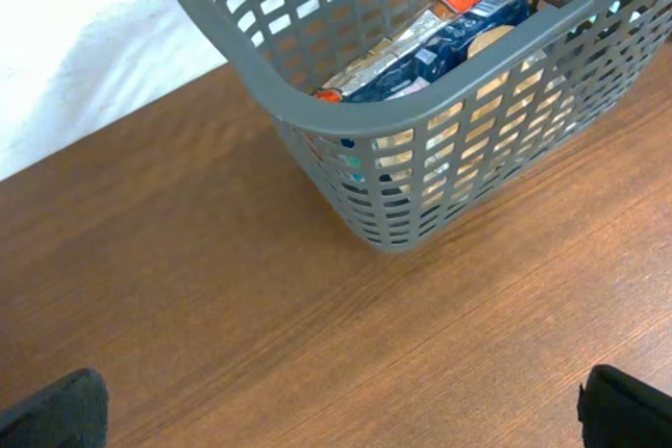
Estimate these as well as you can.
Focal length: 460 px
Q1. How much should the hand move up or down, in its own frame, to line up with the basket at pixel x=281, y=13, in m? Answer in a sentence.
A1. The up/down offset of the basket at pixel x=281, y=13 from the tool axis, in the gripper's frame, is 0.07 meters up.

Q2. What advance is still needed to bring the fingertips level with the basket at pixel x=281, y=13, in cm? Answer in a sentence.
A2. The remaining forward travel before the fingers are even with the basket at pixel x=281, y=13 is 43 centimeters.

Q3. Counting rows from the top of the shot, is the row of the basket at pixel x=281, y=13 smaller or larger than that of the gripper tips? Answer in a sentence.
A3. The row number is smaller for the basket at pixel x=281, y=13.

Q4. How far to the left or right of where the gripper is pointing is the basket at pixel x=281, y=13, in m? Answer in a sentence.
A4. The left/right gap between the gripper fingers and the basket at pixel x=281, y=13 measures 0.08 meters to the left.

